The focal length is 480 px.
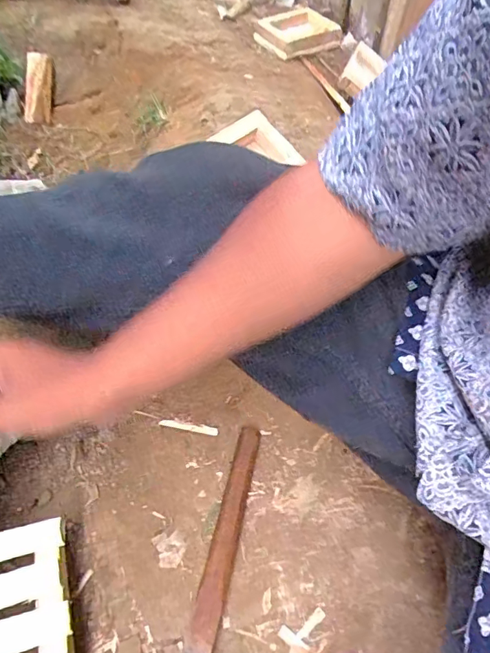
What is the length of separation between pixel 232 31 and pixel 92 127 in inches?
19.08

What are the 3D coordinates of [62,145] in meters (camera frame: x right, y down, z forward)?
(-0.349, -0.347, 0.922)

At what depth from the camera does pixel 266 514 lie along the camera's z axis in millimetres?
551

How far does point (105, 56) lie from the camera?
1.022 metres

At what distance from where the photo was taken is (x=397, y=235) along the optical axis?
1.004 ft

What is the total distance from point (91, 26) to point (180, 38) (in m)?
0.198

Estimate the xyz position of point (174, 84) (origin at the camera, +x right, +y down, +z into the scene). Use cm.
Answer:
(-14.1, -48.5, 96.5)

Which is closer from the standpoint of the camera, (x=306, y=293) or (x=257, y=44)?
(x=306, y=293)

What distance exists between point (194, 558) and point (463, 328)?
0.374m

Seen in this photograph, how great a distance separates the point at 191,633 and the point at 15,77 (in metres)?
0.997

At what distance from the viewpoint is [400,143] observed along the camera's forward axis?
10.73 inches

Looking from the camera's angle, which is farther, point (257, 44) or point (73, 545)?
point (257, 44)

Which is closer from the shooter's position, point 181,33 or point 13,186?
point 13,186

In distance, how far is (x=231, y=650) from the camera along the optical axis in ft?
1.555

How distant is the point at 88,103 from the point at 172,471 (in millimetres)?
798

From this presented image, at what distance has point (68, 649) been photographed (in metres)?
0.429

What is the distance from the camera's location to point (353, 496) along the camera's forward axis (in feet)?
1.909

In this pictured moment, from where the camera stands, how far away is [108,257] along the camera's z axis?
0.444m

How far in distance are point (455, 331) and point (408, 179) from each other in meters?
0.111

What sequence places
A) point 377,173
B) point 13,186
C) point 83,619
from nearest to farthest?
point 377,173 → point 83,619 → point 13,186

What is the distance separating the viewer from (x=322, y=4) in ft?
4.142

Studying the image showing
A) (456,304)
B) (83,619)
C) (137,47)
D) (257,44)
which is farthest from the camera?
(257,44)

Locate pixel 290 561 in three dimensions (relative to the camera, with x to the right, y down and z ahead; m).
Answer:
(0.050, 0.257, 0.526)
